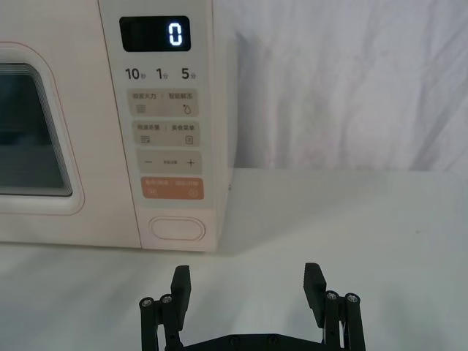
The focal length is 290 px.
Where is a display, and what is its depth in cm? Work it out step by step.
Location: (161, 33)
Edges: (121, 34), (189, 34)
Span in pixels = 189 - 121 = 68 px
Real span ~ 5.2 cm
Depth = focal length * real span / span in pixels = 290 * 5.2 / 68 = 22.2 cm
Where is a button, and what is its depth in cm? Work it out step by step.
Location: (168, 228)
Edges: (149, 227), (204, 229)
Span in pixels = sqrt((204 - 149)**2 + (229 - 227)**2) = 55 px
Real span ~ 5.7 cm
Depth = focal length * real span / span in pixels = 290 * 5.7 / 55 = 30.1 cm
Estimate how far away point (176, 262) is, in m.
0.306
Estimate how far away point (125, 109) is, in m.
0.241
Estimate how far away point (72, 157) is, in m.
0.267
